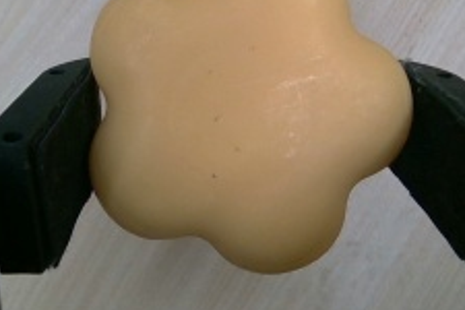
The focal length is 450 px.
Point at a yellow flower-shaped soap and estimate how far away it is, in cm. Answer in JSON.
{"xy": [257, 98], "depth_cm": 8.1}
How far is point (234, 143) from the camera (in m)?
0.080
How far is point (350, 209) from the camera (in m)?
0.177
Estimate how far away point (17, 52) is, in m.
0.183
